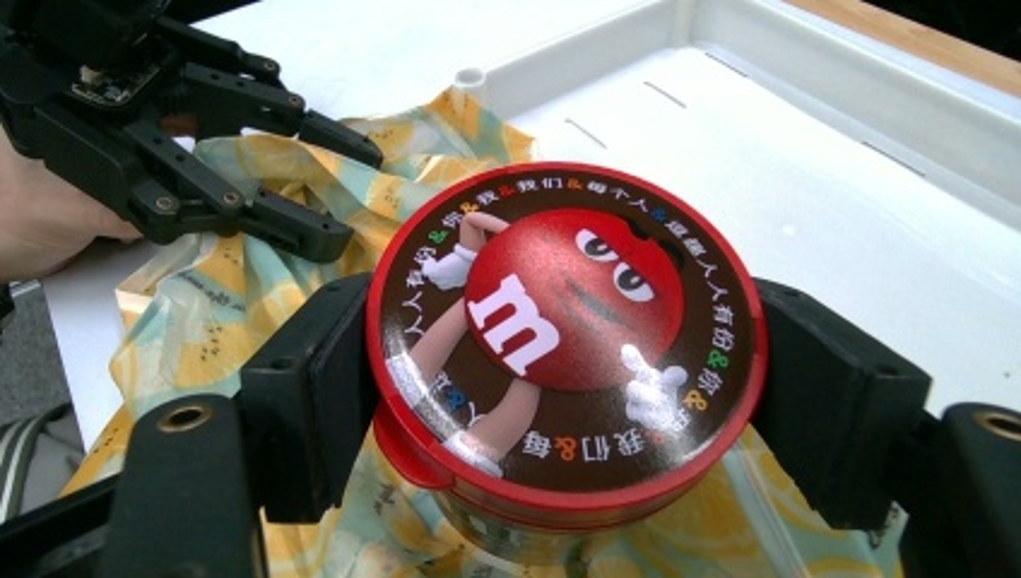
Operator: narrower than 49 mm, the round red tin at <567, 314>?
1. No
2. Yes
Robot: 1
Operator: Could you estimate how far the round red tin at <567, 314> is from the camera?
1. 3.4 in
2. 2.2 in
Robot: 1
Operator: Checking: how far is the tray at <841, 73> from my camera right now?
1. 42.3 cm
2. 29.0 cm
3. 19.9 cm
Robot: 2
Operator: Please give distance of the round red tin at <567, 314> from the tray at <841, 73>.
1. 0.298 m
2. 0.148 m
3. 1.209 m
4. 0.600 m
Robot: 1
